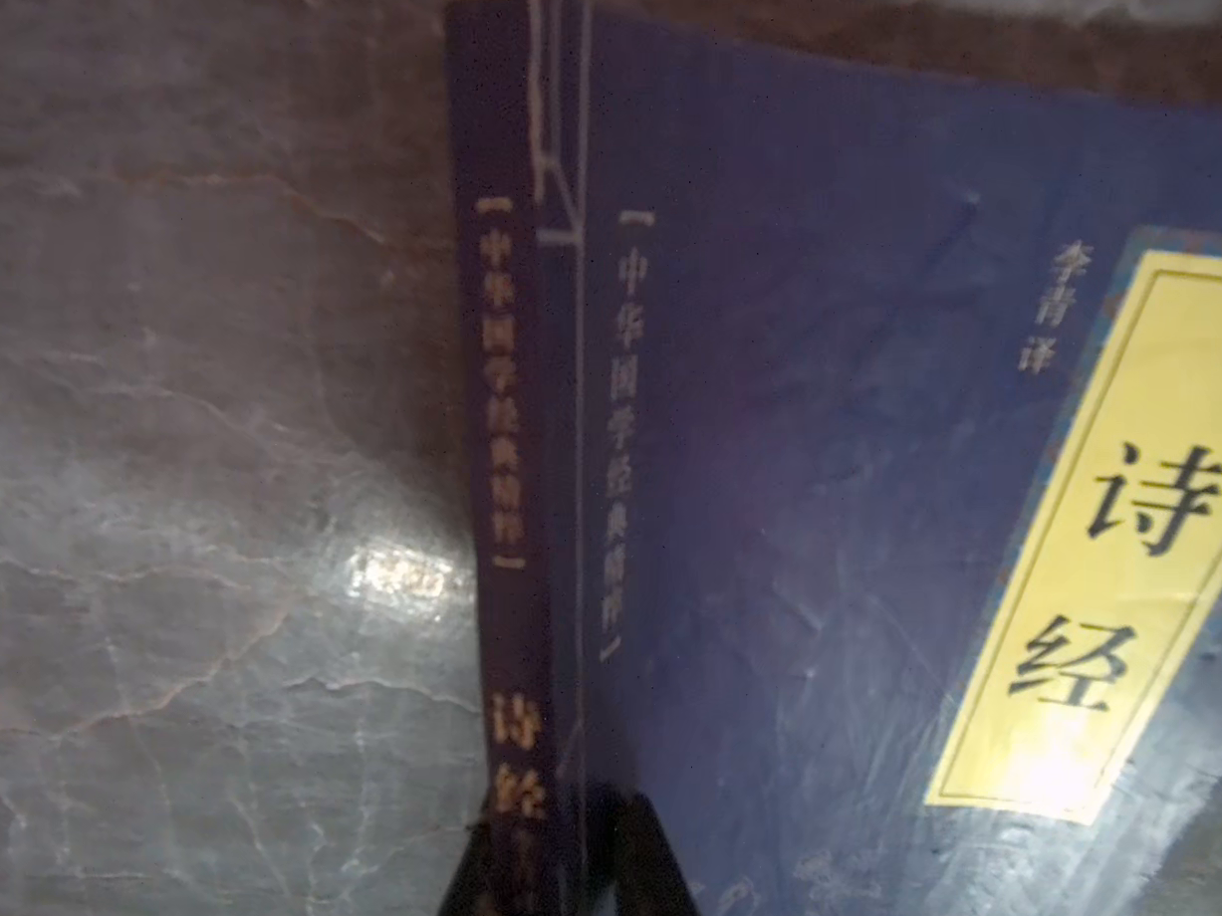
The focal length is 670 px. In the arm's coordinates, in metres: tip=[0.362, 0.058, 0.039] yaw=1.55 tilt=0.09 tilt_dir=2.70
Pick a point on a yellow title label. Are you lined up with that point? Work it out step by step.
Yellow title label: pixel (1164, 528)
Spot straight below the gripper: (566, 832)
Error right in the image: about 0.089 m
Error up in the image: about 0.035 m
Image right, in the arm's axes = (cos(yaw), sin(yaw)) = (cos(1.55), sin(1.55)) = (0.021, 1.000)
Image up, in the arm's axes = (-sin(yaw), cos(yaw)) = (-1.000, 0.021)
Move = error right * image right + error up * image up = 0.089 * (0.021, 1.000) + 0.035 * (-1.000, 0.021) = (-0.033, 0.090) m
Goal = tip + move = (0.362, 0.058) + (-0.033, 0.090) = (0.329, 0.148) m
Distance to move = sqrt((-0.033)^2 + 0.090^2) = 0.096 m
Lined up (within 0.02 m)? 0.096 >= 0.02, so no
